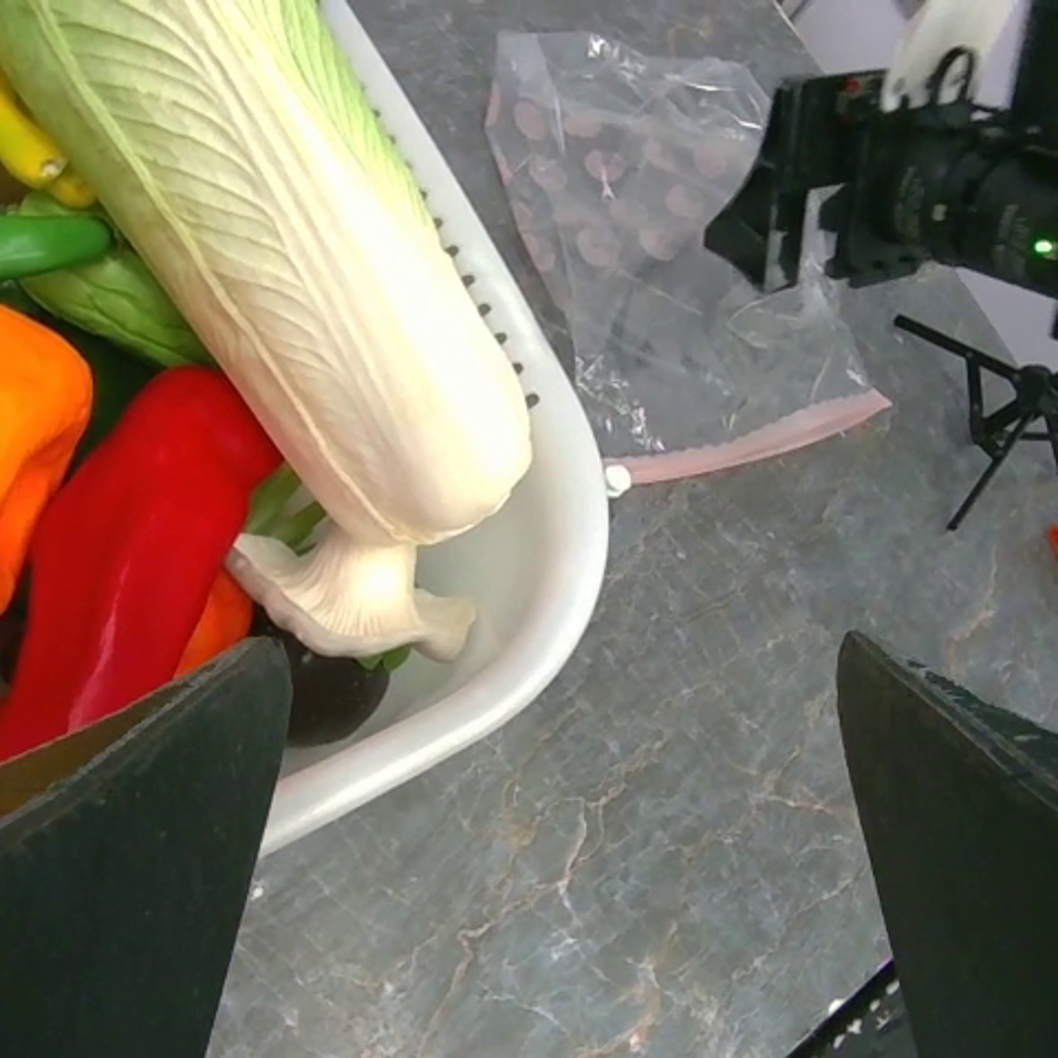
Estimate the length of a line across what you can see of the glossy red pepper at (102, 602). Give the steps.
Real size ≈ 4.3 cm
Endpoints: (30, 565), (185, 645)
Size in pixels = sqrt((185 - 30)^2 + (645 - 565)^2) = 174 px
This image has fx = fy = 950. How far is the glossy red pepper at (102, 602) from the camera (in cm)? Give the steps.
Depth = focal length * real size / size in pixels = 950 * 4.3 / 174 = 23.5 cm
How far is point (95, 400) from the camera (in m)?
0.28
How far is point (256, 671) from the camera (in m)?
0.13
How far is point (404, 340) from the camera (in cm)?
23.9
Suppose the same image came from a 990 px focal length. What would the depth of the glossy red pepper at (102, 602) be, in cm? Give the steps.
Depth = focal length * real size / size in pixels = 990 * 4.3 / 174 = 24.5 cm
